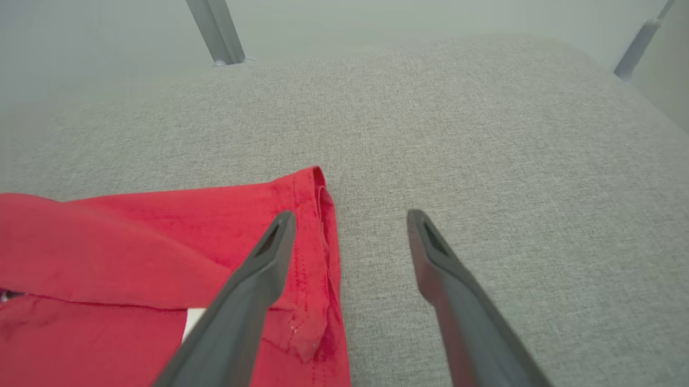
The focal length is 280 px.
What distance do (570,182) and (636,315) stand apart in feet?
0.298

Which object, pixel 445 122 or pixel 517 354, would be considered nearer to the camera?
pixel 517 354

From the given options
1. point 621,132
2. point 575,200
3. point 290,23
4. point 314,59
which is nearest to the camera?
point 575,200

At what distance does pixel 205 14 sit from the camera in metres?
0.558

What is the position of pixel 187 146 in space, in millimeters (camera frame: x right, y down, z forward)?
(-135, -40, 240)

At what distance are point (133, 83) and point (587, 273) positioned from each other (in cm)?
47.0

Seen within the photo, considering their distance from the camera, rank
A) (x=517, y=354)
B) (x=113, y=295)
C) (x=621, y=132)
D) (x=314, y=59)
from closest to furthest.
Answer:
(x=517, y=354) < (x=113, y=295) < (x=621, y=132) < (x=314, y=59)

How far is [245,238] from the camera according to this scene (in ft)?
0.576

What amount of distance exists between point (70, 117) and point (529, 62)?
0.504m

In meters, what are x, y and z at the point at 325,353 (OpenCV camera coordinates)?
(-0.009, 0.079, 0.137)

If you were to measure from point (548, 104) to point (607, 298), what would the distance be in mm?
177

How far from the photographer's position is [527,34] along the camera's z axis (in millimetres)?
367

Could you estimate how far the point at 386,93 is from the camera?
272 millimetres

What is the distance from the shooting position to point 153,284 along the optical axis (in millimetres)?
156

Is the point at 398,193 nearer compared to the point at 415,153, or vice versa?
the point at 398,193

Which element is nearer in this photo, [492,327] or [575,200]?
[492,327]

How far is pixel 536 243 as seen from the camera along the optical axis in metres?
0.171

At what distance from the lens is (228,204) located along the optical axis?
187 millimetres

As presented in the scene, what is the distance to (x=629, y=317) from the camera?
0.474 feet

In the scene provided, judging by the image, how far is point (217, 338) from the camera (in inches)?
2.36

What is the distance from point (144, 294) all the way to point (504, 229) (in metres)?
0.217

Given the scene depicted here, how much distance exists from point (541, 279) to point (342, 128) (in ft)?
0.574

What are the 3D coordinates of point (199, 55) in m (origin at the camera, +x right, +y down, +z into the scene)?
(-0.324, -0.309, 0.620)
